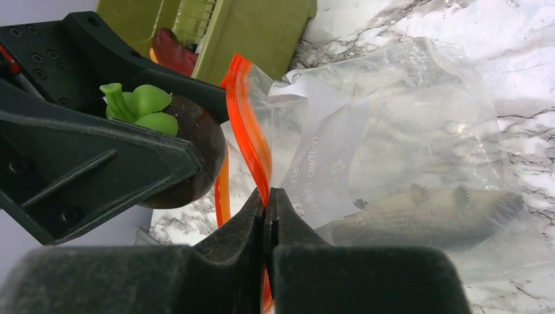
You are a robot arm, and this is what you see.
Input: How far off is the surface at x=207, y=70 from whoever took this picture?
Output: approx. 32.8 cm
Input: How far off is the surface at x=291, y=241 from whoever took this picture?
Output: approx. 8.0 cm
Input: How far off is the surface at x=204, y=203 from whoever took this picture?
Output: approx. 55.7 cm
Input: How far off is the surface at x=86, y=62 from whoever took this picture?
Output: approx. 18.7 cm
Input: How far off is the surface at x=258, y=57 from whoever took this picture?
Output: approx. 37.7 cm
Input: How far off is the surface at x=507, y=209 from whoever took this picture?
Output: approx. 26.7 cm
